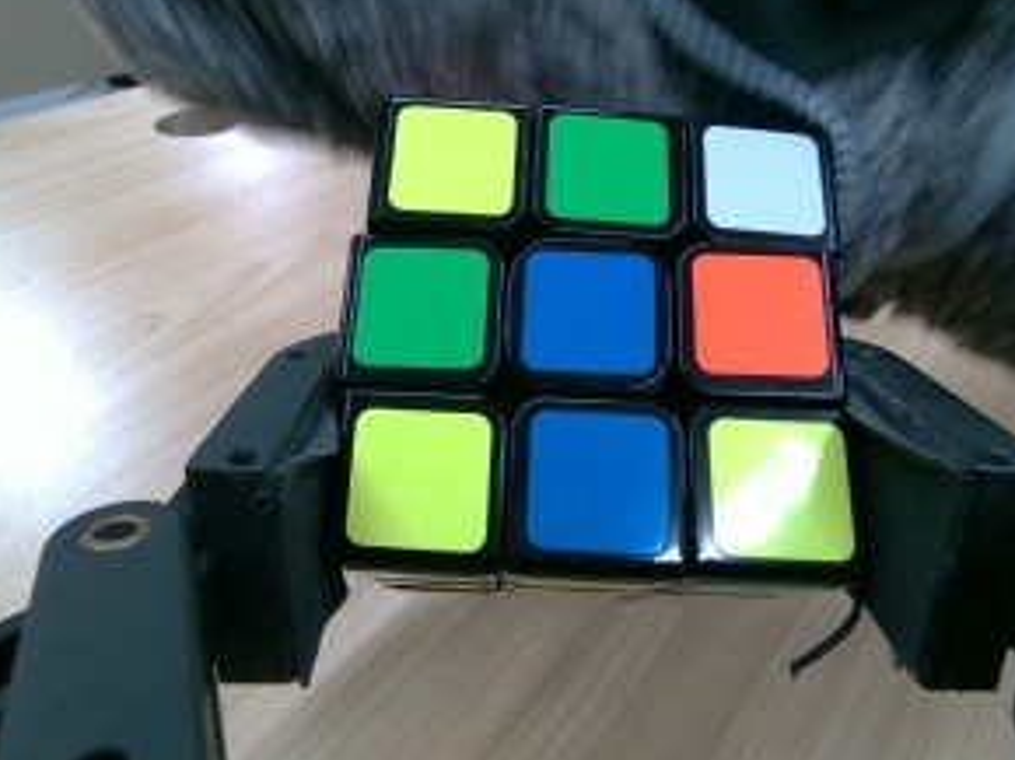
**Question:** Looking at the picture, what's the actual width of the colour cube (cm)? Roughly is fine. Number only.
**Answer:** 6

